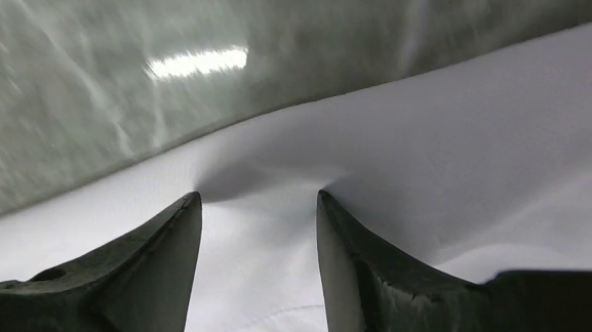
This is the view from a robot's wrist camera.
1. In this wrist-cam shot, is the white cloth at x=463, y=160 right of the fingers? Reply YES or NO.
YES
